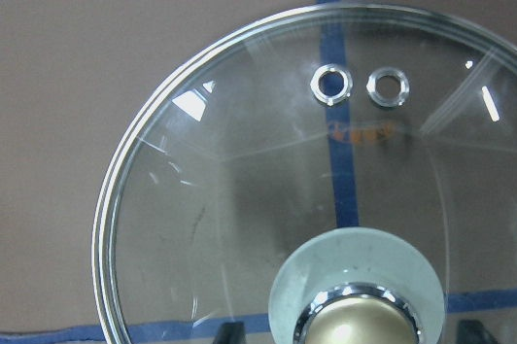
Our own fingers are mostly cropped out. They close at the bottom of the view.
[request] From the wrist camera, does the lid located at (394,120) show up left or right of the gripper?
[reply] right
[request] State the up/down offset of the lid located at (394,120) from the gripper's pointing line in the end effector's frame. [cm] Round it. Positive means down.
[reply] -8
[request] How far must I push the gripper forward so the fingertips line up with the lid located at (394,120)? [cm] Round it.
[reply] 6
